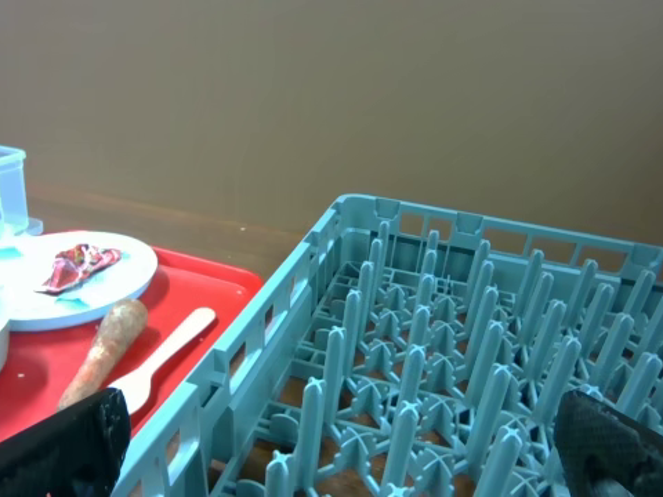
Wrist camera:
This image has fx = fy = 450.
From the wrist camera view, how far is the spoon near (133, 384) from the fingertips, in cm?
I'd put it at 29.5 centimeters.
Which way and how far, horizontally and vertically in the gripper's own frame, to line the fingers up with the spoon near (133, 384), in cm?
Go 15.9 centimeters left and 16.2 centimeters down.
